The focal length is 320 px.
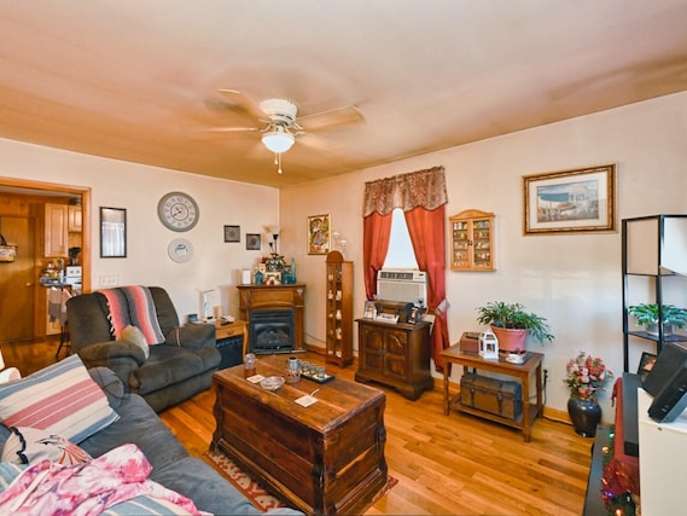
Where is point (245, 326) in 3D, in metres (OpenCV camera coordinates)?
(-1.20, 0.84, 3.84)

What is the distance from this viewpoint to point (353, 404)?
5.87 ft

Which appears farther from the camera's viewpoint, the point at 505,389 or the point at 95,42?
the point at 505,389

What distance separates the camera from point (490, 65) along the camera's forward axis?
6.08 feet

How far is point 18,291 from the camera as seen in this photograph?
4.92m

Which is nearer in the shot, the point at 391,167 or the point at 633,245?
the point at 633,245

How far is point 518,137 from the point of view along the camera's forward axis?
2873mm

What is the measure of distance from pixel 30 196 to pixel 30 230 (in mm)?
626

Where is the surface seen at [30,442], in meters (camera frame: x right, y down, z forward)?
(-1.18, 0.69, 1.15)

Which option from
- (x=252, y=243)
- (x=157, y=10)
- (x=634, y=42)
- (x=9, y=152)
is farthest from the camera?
(x=252, y=243)

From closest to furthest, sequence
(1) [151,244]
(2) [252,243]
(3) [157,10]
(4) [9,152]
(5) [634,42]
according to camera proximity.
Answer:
(3) [157,10], (5) [634,42], (4) [9,152], (1) [151,244], (2) [252,243]

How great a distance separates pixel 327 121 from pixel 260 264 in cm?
306

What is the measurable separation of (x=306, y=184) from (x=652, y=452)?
13.7 ft

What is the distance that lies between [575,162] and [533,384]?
6.08 ft

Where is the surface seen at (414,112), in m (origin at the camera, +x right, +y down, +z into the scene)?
(0.52, -1.08, 2.43)

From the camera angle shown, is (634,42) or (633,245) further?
(633,245)

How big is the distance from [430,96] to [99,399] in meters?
2.69

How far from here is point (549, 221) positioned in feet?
9.01

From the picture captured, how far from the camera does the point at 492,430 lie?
2.53 metres

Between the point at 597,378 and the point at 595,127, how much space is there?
1881 mm

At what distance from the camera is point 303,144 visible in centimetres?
298

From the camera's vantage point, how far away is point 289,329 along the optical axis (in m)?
4.26

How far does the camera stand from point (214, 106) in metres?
2.21
